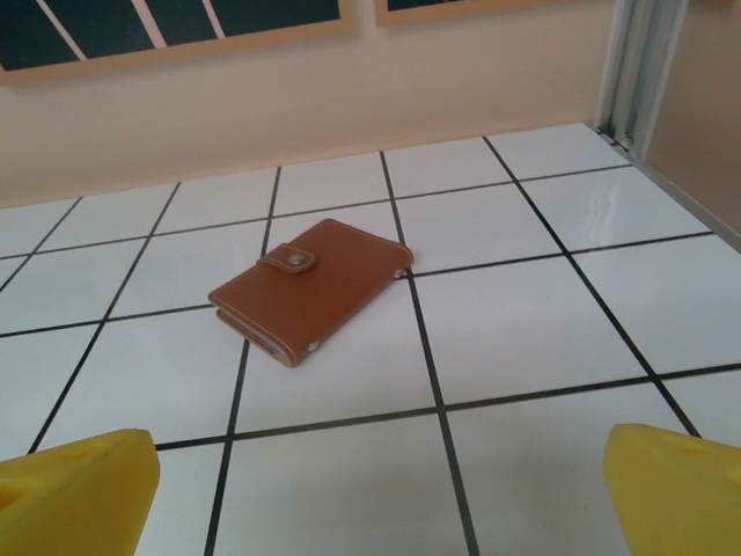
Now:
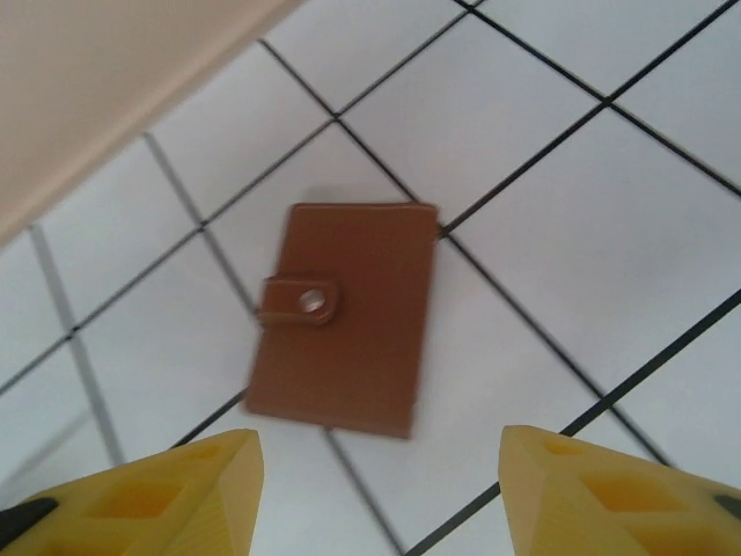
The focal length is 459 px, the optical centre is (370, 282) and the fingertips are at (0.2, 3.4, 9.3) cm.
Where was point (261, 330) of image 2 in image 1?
[255, 265]
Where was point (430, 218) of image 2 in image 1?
[403, 256]
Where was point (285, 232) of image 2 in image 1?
[311, 228]
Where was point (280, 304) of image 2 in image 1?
[278, 255]
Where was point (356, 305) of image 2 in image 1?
[320, 275]
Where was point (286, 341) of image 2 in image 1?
[264, 274]
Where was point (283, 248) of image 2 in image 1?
[303, 234]
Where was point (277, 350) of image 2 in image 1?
[254, 276]
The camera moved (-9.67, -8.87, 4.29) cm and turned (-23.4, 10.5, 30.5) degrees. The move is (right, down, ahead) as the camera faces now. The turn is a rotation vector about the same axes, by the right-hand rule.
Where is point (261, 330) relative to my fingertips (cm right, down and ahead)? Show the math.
In image 1: (255, 265)
Lens distortion: small
With the camera's turn undone = (255, 265) rotated by (23.4, -10.5, -30.5) degrees = (105, 163)
Parallax in y = 163 - 330 = -167 px
Pixels from centre = 163 - 282 = -119 px
Depth = (focal length × move down - pixels from centre × move ahead) / parallax = (459 × (-8.87) - (-119) × 4.29) / (-167) = (-4071.33 - (-510.51)) / (-167) = -3560.82 / (-167) = 21.3 cm
Right of the camera = (x - centre x) × depth / focal length = (261 - 370) × 21.3 / 459 = -5.1 cm
Down from the camera = (y - centre y) × depth / focal length = (330 - 282) × 21.3 / 459 = 2.2 cm
From the fingertips = (right, down, depth) - fingertips = (-5.1, 2.2, 21.3) - (0.2, 3.4, 9.3) = (-5.3, -1.2, 12.0) cm
Would the fingertips close on that exact spot? no
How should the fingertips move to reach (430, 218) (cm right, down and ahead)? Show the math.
In image 1: (403, 256)
Lens distortion: small
With the camera's turn undone = (403, 256) rotated by (23.4, -10.5, -30.5) degrees = (246, 68)
Parallax in x = 246 - 430 = -184 px
Pixels from centre = 246 - 370 = -124 px
Depth = (focal length × move right - pixels from centre × move ahead) / parallax = (459 × (-9.67) - (-124) × 4.29) / (-184) = (-4438.53 - (-531.96)) / (-184) = -3906.57 / (-184) = 21.2 cm
Right of the camera = (x - centre x) × depth / focal length = (430 - 370) × 21.2 / 459 = 2.8 cm
Down from the camera = (y - centre y) × depth / focal length = (218 - 282) × 21.2 / 459 = -3.0 cm
From the fingertips = (right, down, depth) - fingertips = (2.8, -3.0, 21.2) - (0.2, 3.4, 9.3) = (2.6, -6.4, 11.9) cm
Would the fingertips close on that exact spot? no
